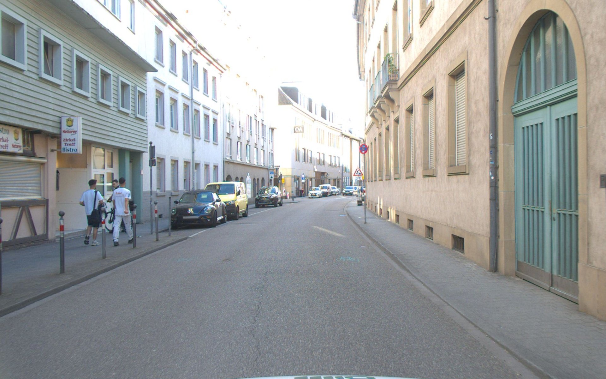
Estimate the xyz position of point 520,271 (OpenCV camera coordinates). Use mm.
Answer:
(3635, 1389, 8708)

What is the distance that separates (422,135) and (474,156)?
16.3ft

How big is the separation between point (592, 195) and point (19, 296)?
772 centimetres

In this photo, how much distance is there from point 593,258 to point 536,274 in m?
2.17

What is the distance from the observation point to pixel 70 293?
305 inches

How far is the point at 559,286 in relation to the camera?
7.35 metres

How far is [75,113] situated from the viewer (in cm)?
1523

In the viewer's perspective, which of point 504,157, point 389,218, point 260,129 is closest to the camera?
point 504,157

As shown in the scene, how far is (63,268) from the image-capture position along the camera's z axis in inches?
385

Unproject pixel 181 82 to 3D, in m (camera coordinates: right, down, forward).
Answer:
(-7.06, -5.50, 28.39)

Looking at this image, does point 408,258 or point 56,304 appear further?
point 408,258

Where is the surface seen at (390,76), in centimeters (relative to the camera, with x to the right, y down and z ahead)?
(304, -384, 1875)

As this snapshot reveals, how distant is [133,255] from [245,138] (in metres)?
34.0

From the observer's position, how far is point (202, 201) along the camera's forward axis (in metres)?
23.0

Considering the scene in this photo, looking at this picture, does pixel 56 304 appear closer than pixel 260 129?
Yes

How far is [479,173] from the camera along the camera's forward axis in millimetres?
9916

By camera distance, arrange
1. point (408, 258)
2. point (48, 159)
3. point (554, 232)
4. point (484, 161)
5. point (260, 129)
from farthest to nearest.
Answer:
point (260, 129), point (48, 159), point (408, 258), point (484, 161), point (554, 232)

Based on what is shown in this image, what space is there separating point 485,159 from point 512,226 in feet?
4.59

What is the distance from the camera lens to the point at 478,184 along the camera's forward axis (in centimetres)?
998

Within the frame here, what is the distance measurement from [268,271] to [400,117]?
11.0 m

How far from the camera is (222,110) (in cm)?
3773

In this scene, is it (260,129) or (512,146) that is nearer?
(512,146)

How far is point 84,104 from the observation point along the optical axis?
52.4ft
